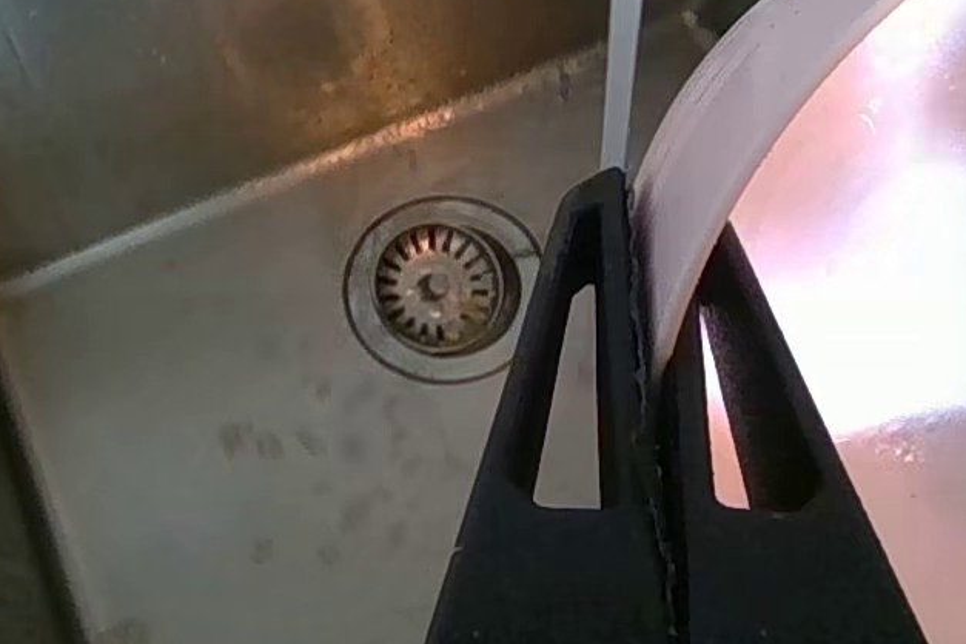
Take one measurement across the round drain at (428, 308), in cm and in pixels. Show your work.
Actual span ≈ 11.1 cm
Endpoints: (409, 374), (462, 199)
Span in the image = √((462 − 409)² + (374 − 199)²) = 183 px
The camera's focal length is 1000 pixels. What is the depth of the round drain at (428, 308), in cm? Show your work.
Depth = focal length × actual span ÷ span in the image = 1000 × 11.1 ÷ 183 = 60.7 cm
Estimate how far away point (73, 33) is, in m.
0.436
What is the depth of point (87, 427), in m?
0.519
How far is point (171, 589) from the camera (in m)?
0.489
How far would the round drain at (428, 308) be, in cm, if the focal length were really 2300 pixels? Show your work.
Depth = focal length × actual span ÷ span in the image = 2300 × 11.1 ÷ 183 = 139.5 cm
